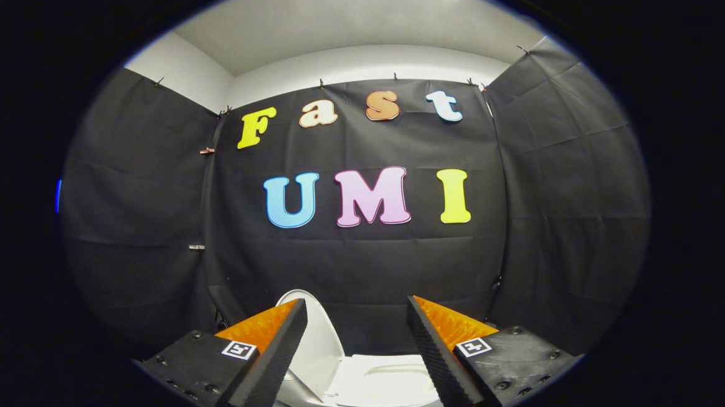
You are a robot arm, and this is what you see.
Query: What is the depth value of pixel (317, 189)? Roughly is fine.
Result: 101 centimeters.
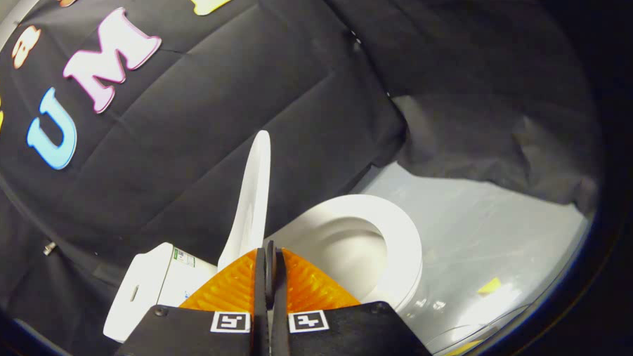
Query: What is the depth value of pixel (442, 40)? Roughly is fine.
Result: 46 centimeters.
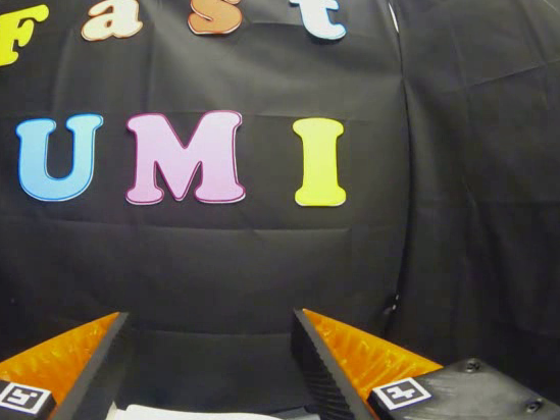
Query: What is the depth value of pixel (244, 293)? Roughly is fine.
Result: 92 centimeters.
